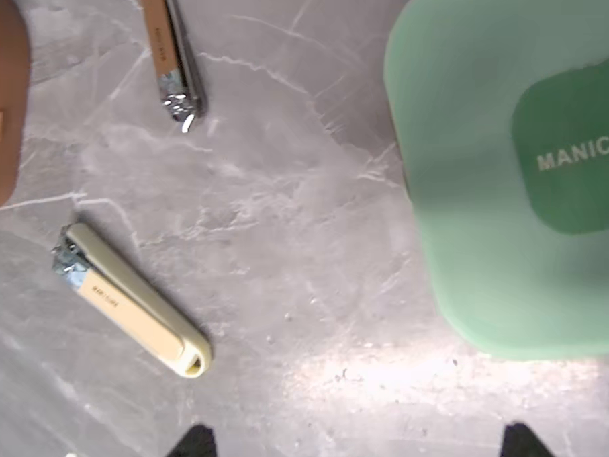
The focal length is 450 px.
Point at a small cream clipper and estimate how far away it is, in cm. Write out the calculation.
Pixel: (94, 268)
Edge pixels: (60, 237), (203, 373)
Size in the image = √((203 - 60)² + (373 - 237)²) = 197 px
Real size ≈ 8.7 cm
Distance = focal length × real size / size in the image = 450 × 8.7 / 197 = 19.9 cm
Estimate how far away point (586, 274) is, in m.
0.12
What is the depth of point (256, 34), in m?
0.17
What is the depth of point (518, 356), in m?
0.13
